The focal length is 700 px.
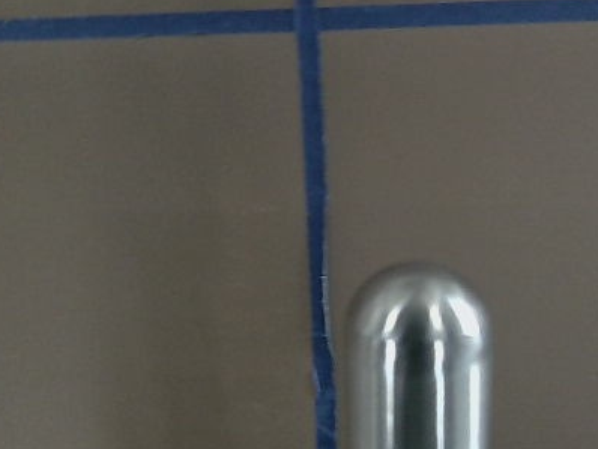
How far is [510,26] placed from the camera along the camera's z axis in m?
0.271

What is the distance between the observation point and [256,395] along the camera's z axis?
29.9 cm

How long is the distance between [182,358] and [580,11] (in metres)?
0.215

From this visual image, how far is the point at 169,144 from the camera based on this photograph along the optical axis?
0.297 m

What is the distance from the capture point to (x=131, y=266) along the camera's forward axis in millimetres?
303

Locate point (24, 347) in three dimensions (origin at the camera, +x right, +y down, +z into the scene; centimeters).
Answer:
(-11.9, 5.4, 31.5)

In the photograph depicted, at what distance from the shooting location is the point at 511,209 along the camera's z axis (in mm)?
275

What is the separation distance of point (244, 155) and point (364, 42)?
2.61 inches

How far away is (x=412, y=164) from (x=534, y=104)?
5.3 cm

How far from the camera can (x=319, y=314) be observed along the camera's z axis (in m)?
0.291

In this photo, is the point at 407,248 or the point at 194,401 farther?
the point at 194,401

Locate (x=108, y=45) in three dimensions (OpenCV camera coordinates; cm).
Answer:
(-7.7, -7.3, 29.8)

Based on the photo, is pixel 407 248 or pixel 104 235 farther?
pixel 104 235

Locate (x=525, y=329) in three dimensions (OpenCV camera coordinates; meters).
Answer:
(0.092, 0.043, 0.277)

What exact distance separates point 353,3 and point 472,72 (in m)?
0.054

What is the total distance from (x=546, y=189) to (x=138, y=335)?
18.1cm

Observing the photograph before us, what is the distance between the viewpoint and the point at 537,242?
10.81 inches

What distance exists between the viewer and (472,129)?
0.276 metres

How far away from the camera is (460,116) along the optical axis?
0.907 ft

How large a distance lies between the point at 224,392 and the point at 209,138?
10.8cm

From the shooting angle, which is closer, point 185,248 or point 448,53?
point 448,53
